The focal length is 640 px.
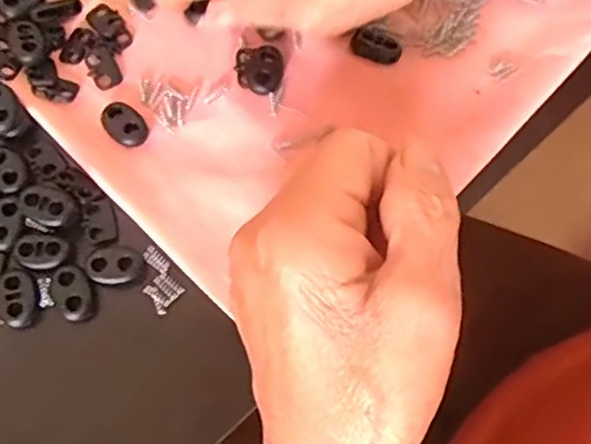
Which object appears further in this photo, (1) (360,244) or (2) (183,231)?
(2) (183,231)

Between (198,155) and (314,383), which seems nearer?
(314,383)

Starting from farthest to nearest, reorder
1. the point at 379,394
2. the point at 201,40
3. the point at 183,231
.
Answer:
the point at 201,40, the point at 183,231, the point at 379,394

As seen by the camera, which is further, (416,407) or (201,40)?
(201,40)

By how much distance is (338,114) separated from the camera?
0.270 meters

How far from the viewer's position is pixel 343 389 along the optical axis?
0.177 m

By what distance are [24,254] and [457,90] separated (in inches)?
7.46

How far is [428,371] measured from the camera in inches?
6.89

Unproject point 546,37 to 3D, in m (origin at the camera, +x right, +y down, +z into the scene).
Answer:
(0.109, -0.080, 0.281)

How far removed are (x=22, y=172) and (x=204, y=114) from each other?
7.7 cm

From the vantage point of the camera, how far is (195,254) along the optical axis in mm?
249

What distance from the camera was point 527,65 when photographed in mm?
279

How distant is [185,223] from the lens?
25.3 centimetres

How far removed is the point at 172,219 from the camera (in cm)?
25.3

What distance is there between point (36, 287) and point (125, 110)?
0.261ft

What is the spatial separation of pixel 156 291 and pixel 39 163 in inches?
2.86

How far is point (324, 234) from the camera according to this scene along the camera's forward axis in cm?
17.8

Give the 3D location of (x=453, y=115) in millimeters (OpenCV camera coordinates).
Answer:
(67, -45, 271)

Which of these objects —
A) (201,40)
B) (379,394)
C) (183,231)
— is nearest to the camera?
(379,394)

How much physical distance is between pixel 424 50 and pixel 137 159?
131mm

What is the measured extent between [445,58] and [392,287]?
143mm

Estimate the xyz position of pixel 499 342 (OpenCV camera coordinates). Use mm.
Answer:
(139, 82, 438)

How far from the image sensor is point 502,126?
0.887 ft
